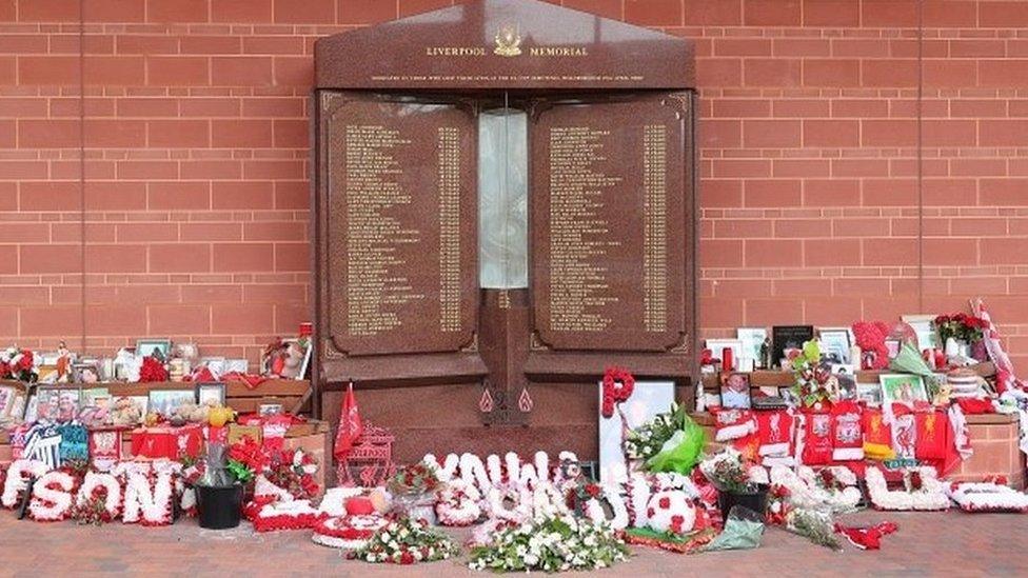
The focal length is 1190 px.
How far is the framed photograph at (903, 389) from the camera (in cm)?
786.3
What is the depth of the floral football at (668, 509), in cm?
651.2
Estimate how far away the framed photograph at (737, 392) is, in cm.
787.9
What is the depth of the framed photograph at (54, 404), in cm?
754.7
